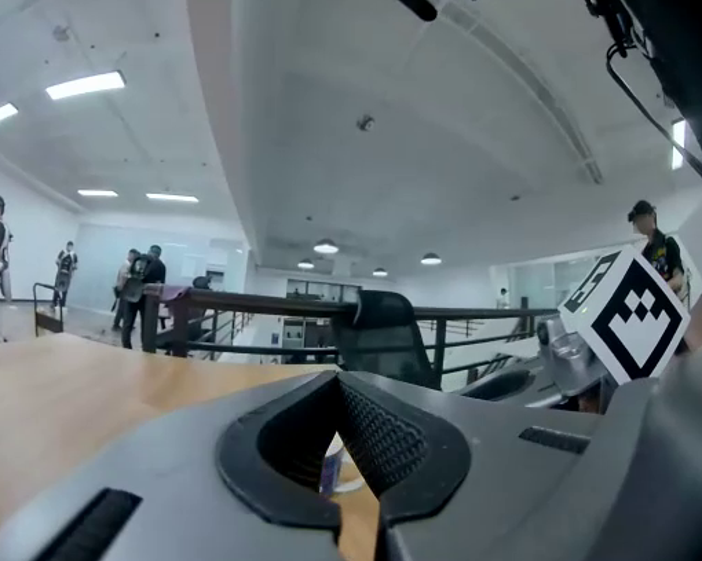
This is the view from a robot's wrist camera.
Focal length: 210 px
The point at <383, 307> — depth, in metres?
around 0.934 m
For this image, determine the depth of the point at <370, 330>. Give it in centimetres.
around 90.7 cm
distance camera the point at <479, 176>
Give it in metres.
around 3.150 m
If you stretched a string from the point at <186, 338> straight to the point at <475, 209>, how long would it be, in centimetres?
around 504.4 cm
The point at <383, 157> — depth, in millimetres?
around 2942 mm
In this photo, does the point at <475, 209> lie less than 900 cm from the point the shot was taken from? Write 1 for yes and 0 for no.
1
